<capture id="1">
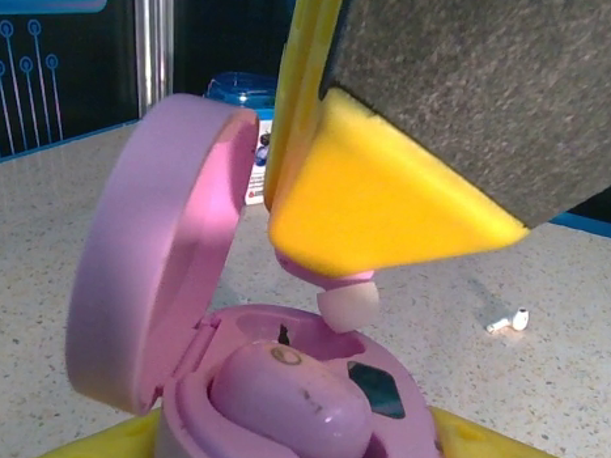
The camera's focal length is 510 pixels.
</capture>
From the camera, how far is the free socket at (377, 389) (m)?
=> The free socket at (377, 389) sits about 0.077 m away.
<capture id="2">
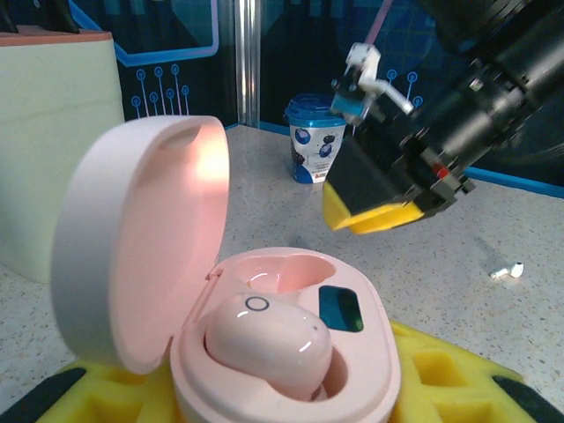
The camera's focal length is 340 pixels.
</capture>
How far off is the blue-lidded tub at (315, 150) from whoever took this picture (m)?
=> Roughly 0.473 m.
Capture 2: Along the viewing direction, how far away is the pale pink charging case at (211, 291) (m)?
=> About 0.075 m.
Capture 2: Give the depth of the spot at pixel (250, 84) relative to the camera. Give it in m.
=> Maybe 0.756 m.
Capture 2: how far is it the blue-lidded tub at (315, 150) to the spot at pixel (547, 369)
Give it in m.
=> Close to 0.335 m.
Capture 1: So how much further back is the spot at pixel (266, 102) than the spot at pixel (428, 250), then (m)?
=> The spot at pixel (266, 102) is 0.393 m farther back.
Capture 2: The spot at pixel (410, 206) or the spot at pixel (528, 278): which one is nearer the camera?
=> The spot at pixel (410, 206) is nearer.
